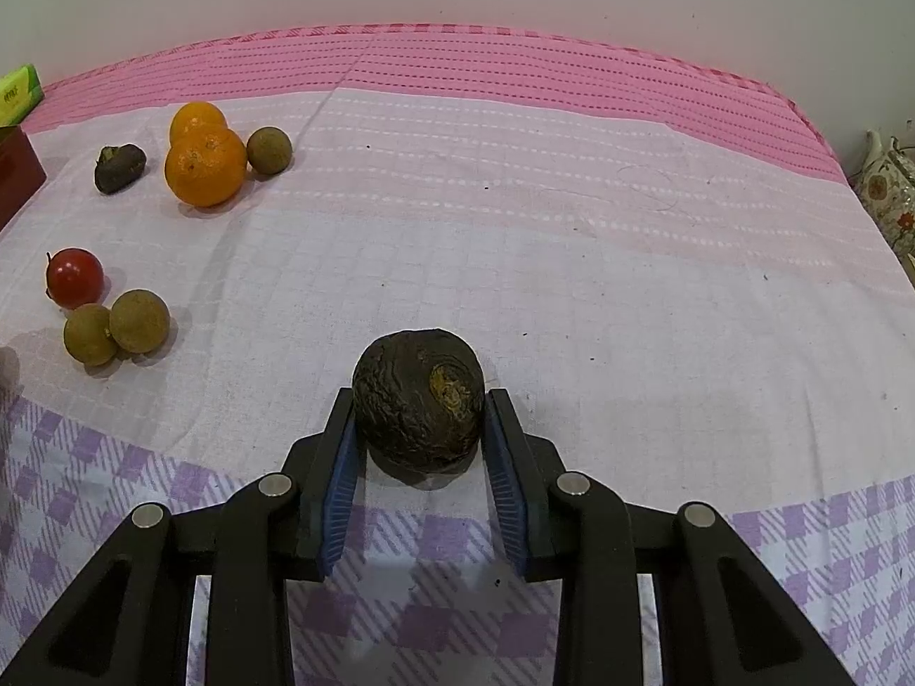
[request] Distance of the red tomato located at (74, 274) from the lens? Answer in millimetres. Tell me briefly.
[reply] Roughly 141mm from the viewpoint.
[request] Distance of the dark fruit located at (418, 382) from the lens? Answer in millimetres. Tell me briefly.
[reply] Roughly 104mm from the viewpoint.
[request] Distance of the brown-green fruit located at (137, 318) from the lens? Answer in millimetres. Tell me briefly.
[reply] Roughly 126mm from the viewpoint.
[request] is the dark fruit located at (418, 382) thinner than 60mm across
(Y/N)
[reply] Y.
